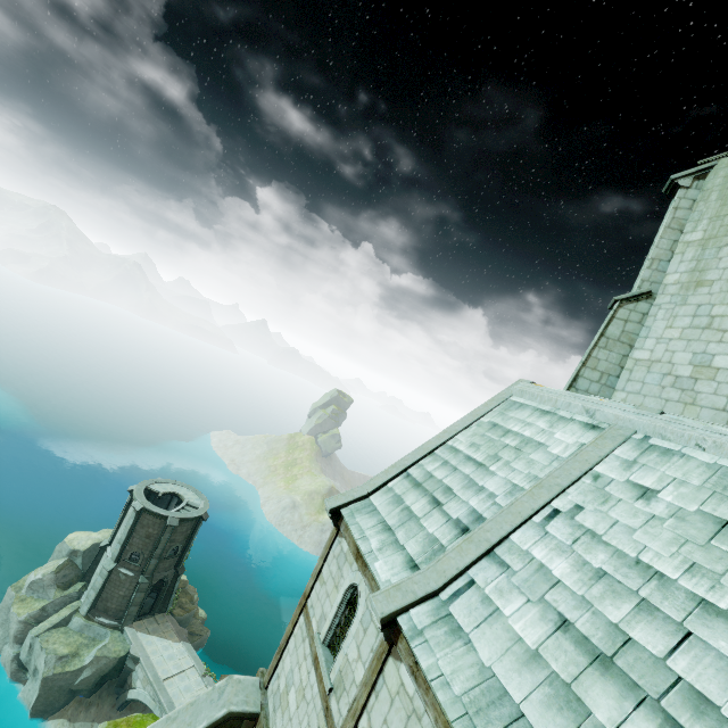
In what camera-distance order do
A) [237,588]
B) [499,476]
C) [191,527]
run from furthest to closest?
1. [237,588]
2. [191,527]
3. [499,476]

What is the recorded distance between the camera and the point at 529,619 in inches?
230

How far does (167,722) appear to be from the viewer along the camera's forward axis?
9.90m

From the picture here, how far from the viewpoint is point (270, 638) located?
52562mm

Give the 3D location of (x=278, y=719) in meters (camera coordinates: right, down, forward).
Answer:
(-2.22, 9.20, 9.42)

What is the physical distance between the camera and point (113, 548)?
107 feet

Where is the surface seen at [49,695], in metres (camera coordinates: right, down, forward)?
(-23.59, 24.87, 27.30)

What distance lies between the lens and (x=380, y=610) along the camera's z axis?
6.74 meters

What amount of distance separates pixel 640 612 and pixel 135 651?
3855 centimetres

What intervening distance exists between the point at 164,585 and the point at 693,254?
4355 centimetres

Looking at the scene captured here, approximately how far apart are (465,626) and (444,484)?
3686mm

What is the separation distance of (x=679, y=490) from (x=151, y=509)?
36321 millimetres

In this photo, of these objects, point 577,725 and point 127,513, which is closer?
point 577,725

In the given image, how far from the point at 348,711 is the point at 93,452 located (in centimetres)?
8684

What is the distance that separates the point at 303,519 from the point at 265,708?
64372mm

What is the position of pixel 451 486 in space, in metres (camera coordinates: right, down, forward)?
(2.25, 3.17, 9.42)

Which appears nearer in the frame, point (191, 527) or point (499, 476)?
point (499, 476)

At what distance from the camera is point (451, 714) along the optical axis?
5.05 metres

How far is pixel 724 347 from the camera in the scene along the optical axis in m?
9.14

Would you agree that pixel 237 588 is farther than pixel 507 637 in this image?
Yes

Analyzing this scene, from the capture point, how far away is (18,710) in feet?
89.8

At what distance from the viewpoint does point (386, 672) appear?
6.86m

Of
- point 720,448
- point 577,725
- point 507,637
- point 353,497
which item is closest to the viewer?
point 577,725
